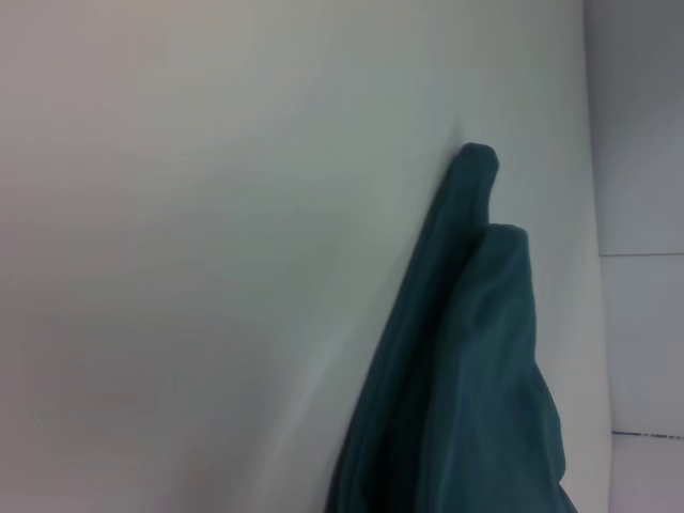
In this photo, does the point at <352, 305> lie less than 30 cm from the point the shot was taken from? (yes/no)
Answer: yes
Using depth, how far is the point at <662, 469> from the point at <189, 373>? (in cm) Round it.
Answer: 116
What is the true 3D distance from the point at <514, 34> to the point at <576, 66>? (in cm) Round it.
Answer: 38
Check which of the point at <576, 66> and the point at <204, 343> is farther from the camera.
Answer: point at <576, 66>
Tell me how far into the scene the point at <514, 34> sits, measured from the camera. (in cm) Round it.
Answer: 42
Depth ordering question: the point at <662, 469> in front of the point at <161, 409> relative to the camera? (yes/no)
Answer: no
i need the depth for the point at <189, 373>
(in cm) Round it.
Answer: 13
